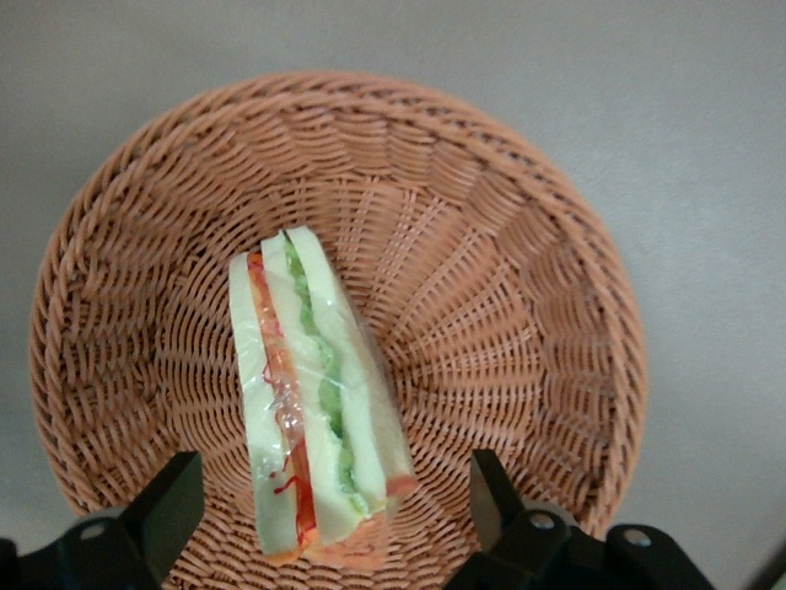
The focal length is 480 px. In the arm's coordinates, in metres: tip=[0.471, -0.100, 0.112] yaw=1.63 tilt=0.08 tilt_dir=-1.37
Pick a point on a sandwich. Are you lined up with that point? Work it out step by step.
Sandwich: at (313, 417)
Spot straight below the gripper: (368, 427)
Offset right in the picture ≈ -0.021 m
Offset up in the picture ≈ 0.004 m
Picture right, in the arm's axes = (cos(yaw), sin(yaw)) = (cos(1.63), sin(1.63)) = (-0.059, 0.998)
Picture up, in the arm's axes = (-sin(yaw), cos(yaw)) = (-0.998, -0.059)
Move = offset right × picture right + offset up × picture up = -0.021 × (-0.059, 0.998) + 0.004 × (-0.998, -0.059) = (-0.003, -0.021) m
New position = tip + move = (0.471, -0.100) + (-0.003, -0.021) = (0.468, -0.121) m
Length of the move = √((-0.003)² + (-0.021)²) = 0.021 m
Lined up (within 0.02 m)? 0.021 ≥ 0.02, so no
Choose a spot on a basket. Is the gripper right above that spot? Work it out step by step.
Basket: at (515, 283)
Spot straight below the gripper: (368, 427)
Offset right in the picture ≈ 0.067 m
Offset up in the picture ≈ 0.045 m
Picture right, in the arm's axes = (cos(yaw), sin(yaw)) = (cos(1.63), sin(1.63)) = (-0.059, 0.998)
Picture up, in the arm's axes = (-sin(yaw), cos(yaw)) = (-0.998, -0.059)
Move = offset right × picture right + offset up × picture up = 0.067 × (-0.059, 0.998) + 0.045 × (-0.998, -0.059) = (-0.049, 0.064) m
New position = tip + move = (0.471, -0.100) + (-0.049, 0.064) = (0.422, -0.036) m
Length of the move = √((-0.049)² + 0.064²) = 0.081 m
Lined up (within 0.02 m)? 0.081 ≥ 0.02, so no
